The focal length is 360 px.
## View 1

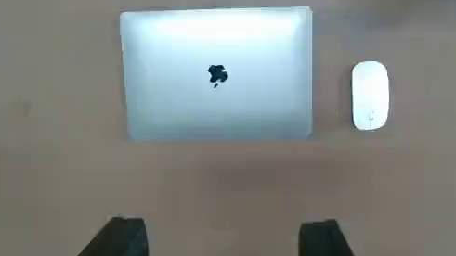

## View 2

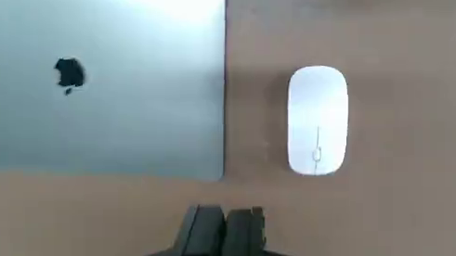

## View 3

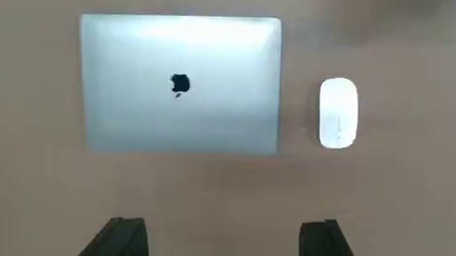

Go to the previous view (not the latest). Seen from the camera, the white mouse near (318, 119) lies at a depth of 354 mm.
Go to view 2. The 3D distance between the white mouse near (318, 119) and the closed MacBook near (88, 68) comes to 233 mm.
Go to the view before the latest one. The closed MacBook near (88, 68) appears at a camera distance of 357 mm.
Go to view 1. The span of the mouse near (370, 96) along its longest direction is 112 mm.
